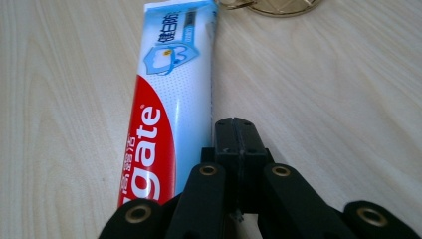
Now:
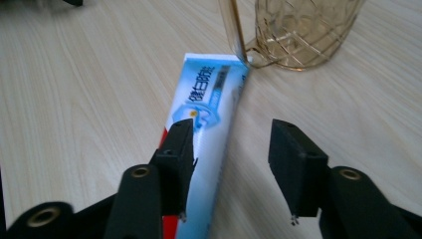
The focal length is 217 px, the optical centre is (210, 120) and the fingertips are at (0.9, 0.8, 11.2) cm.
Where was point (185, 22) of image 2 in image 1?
out of view
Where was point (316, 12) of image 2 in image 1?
out of view
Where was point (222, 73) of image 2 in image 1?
[190, 12]
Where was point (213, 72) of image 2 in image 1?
[180, 14]
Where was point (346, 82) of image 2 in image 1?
[329, 32]
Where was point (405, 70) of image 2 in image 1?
[398, 22]
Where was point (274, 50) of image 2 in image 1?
out of view
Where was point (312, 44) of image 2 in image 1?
out of view
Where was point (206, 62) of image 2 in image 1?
[170, 8]
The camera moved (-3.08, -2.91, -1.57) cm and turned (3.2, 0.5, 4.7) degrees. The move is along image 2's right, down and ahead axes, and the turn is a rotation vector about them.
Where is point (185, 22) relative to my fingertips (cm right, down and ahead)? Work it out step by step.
In image 1: out of view, so can't triangulate
Estimated depth ~ 22.6 cm
Right of the camera = (x - centre x) * depth / focal length = (185 - 210) * 22.6 / 217 = -2.6 cm
Down from the camera = (y - centre y) * depth / focal length = (22 - 120) * 22.6 / 217 = -10.2 cm
From the fingertips = (right, down, depth) - fingertips = (-2.6, -10.2, 22.6) - (0.9, 0.8, 11.2) = (-3.5, -11.0, 11.4) cm
If I closed now, would that point be between the fingertips? no
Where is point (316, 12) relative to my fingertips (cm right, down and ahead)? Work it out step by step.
In image 1: out of view, so can't triangulate
Estimated depth ~ 12.9 cm
Right of the camera = (x - centre x) * depth / focal length = (316 - 210) * 12.9 / 217 = 6.3 cm
Down from the camera = (y - centre y) * depth / focal length = (12 - 120) * 12.9 / 217 = -6.4 cm
From the fingertips = (right, down, depth) - fingertips = (6.3, -6.4, 12.9) - (0.9, 0.8, 11.2) = (5.4, -7.2, 1.7) cm
If I closed now, would that point be between the fingertips? no
